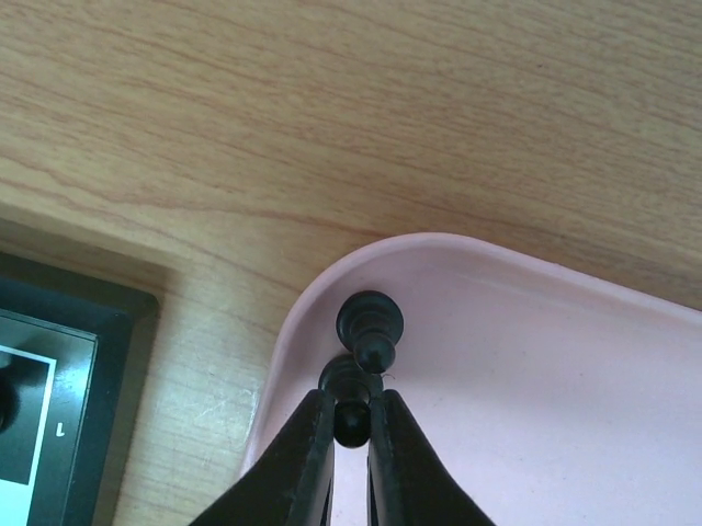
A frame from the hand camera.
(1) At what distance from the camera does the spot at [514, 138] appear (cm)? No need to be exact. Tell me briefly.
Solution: The camera sees the spot at [514, 138] at a depth of 10 centimetres.
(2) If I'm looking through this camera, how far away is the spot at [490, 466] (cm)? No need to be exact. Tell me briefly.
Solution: The z-distance from the camera to the spot at [490, 466] is 11 centimetres.
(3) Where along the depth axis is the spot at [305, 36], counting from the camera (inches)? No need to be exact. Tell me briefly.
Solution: The distance from the camera to the spot at [305, 36] is 4 inches.
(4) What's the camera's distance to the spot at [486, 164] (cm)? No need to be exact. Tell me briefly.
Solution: Along the camera's viewing axis, the spot at [486, 164] is 10 centimetres out.
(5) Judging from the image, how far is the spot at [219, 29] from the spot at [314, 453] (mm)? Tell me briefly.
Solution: The real-world distance between the spot at [219, 29] and the spot at [314, 453] is approximately 88 millimetres.
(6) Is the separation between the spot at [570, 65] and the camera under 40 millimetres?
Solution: No
